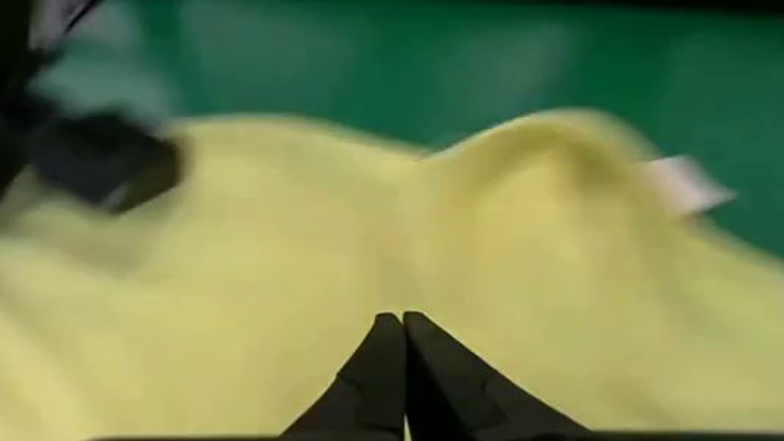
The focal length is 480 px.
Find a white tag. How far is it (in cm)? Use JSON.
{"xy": [682, 182], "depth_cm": 21.3}
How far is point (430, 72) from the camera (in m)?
0.277
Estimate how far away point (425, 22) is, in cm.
30.7
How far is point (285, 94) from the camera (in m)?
0.277
